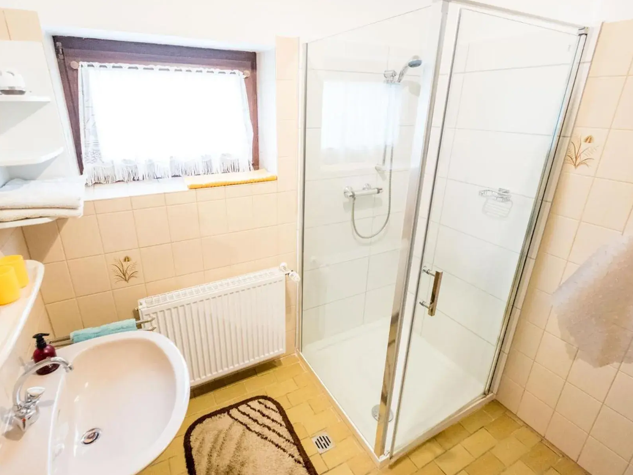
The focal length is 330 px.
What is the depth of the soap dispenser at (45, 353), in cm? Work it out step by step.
Edges: (38, 333), (48, 374)
Actual span ≈ 13.9 cm
Apparent span = √((48 − 38)² + (374 − 333)²) = 42 px
Distance from the camera = focal length × actual span ÷ apparent span = 330 × 13.9 ÷ 42 = 109.2 cm
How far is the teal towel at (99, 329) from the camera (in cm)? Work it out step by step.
Edges: (69, 338), (136, 323)
Actual span ≈ 27.6 cm
Apparent span = √((136 − 69)² + (338 − 323)²) = 69 px
Distance from the camera = focal length × actual span ÷ apparent span = 330 × 27.6 ÷ 69 = 132.0 cm
